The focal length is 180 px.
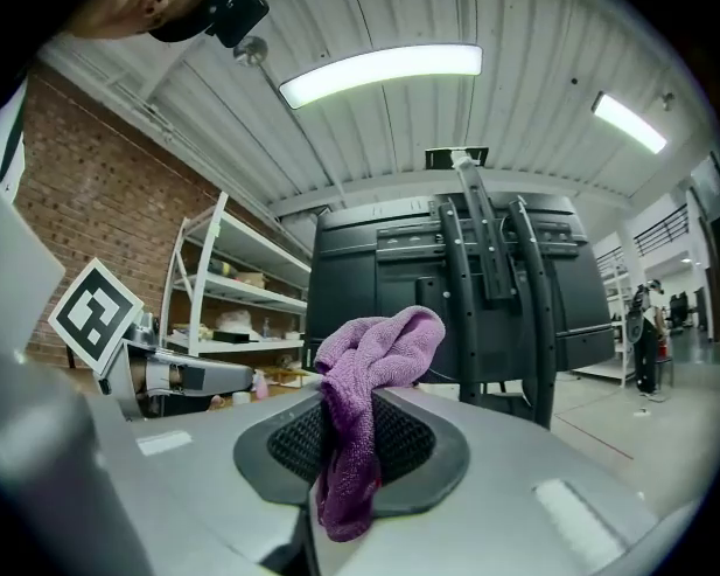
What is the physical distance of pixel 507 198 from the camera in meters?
0.546

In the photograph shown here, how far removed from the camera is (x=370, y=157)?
1617mm

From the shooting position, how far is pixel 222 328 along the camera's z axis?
1.196 meters

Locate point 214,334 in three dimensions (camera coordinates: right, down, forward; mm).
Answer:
(-1028, 322, 1006)

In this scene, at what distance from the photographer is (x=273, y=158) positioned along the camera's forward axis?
5.066 feet

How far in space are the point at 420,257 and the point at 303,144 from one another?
1.794 m

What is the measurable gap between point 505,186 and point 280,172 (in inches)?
101.93

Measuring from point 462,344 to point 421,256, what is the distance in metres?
0.255

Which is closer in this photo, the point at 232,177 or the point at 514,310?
the point at 514,310

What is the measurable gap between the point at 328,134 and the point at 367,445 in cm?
200.8

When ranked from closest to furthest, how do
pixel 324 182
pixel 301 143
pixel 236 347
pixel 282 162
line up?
pixel 236 347 < pixel 301 143 < pixel 282 162 < pixel 324 182

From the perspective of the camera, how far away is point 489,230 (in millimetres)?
437

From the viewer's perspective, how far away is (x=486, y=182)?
1566mm

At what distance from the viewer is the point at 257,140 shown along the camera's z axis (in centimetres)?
130.6

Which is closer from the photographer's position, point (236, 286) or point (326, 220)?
point (326, 220)

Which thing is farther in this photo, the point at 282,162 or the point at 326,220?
the point at 282,162

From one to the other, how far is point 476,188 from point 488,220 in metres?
0.123

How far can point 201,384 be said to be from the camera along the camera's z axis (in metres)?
0.106

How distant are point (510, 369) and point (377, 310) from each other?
0.428m

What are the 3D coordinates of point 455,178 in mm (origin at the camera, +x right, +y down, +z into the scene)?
(1040, -1198, 1635)

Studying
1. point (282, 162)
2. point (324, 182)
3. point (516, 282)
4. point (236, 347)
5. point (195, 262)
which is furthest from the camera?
point (324, 182)

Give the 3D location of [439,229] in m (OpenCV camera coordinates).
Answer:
(0.234, -0.173, 0.487)

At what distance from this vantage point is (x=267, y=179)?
1.817 m
